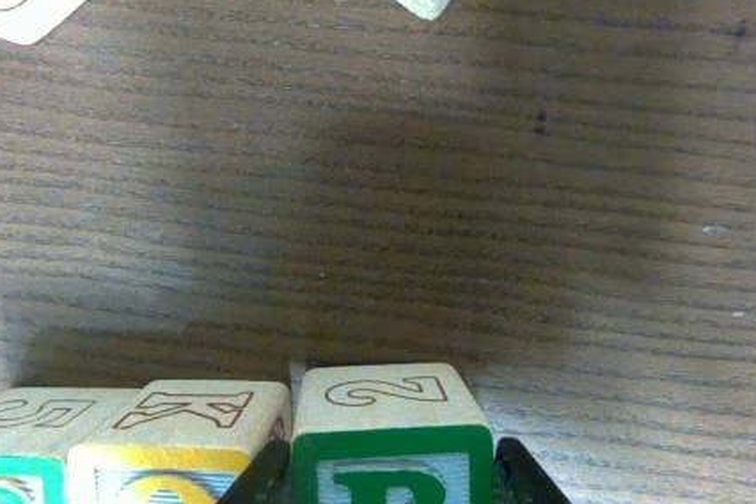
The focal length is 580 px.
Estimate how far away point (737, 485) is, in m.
0.116
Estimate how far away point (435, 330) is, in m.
0.113
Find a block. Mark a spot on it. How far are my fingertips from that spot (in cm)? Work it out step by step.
Where the fingertips would meet: pixel (375, 476), depth ~ 9.5 cm
Block: pixel (394, 448), depth ~ 8.0 cm
Ahead = object depth - fingertip depth = 8.0 - 9.5 = -1.5 cm
Right of the fingertips ~ 0.3 cm
Down from the fingertips ~ -0.9 cm
Distance = sqrt(ahead**2 + right**2 + down**2) = sqrt((-1.5)**2 + 0.3**2 + (-0.9)**2) = 1.8 cm
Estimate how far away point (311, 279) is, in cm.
11.3
